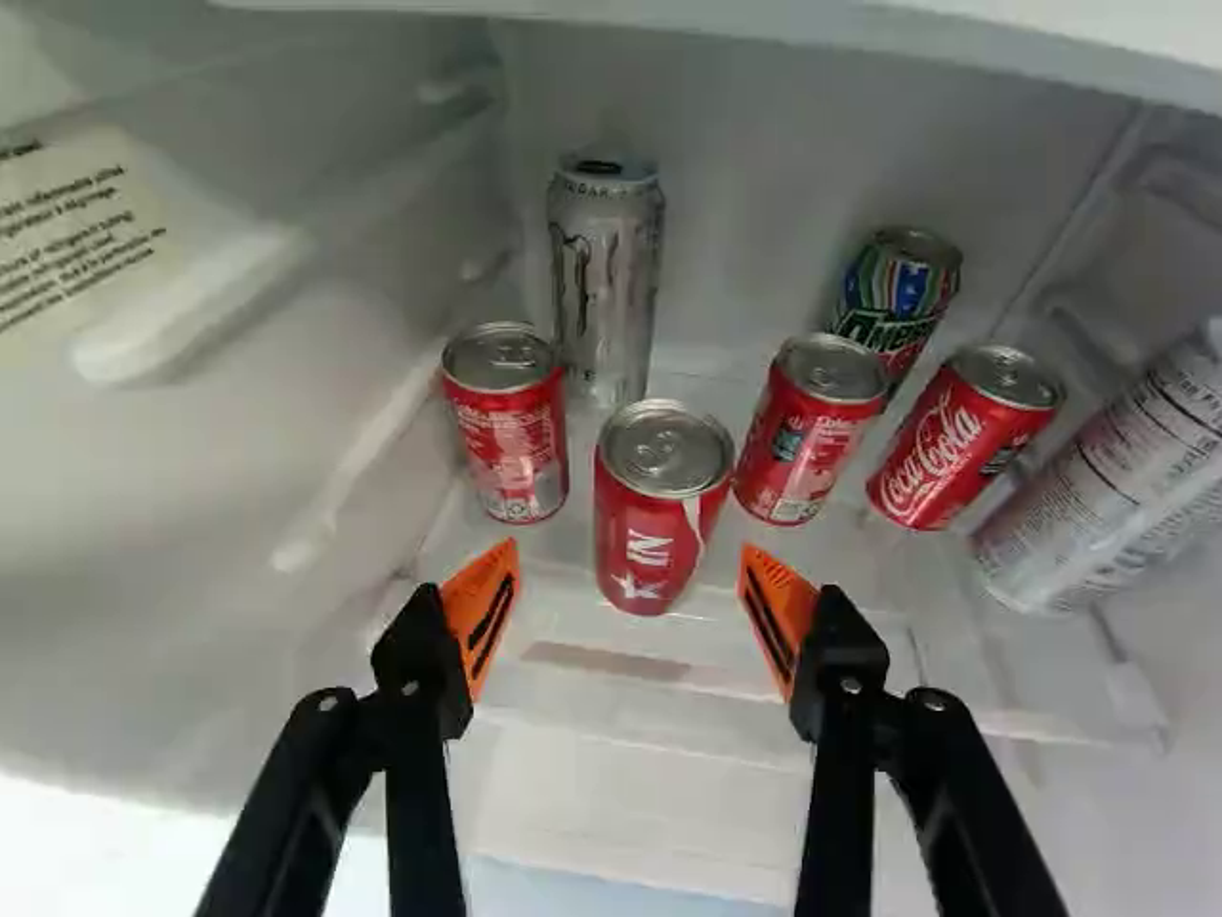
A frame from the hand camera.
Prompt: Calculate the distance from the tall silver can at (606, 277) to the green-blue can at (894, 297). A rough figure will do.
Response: about 7 inches

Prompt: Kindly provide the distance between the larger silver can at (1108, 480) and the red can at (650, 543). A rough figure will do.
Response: about 8 inches

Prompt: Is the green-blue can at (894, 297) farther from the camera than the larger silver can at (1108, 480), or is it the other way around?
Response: the green-blue can

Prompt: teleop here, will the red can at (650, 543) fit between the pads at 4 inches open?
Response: yes

